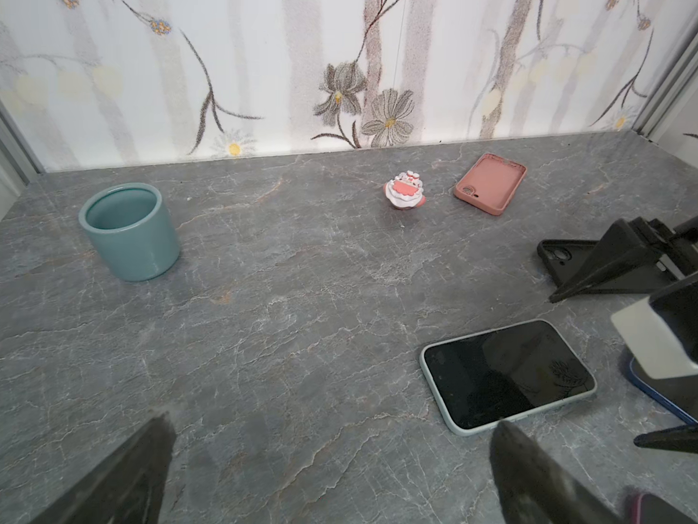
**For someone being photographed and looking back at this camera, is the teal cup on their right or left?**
right

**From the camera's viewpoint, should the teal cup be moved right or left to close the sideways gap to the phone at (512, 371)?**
right

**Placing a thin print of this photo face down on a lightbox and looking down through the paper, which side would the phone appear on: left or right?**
left

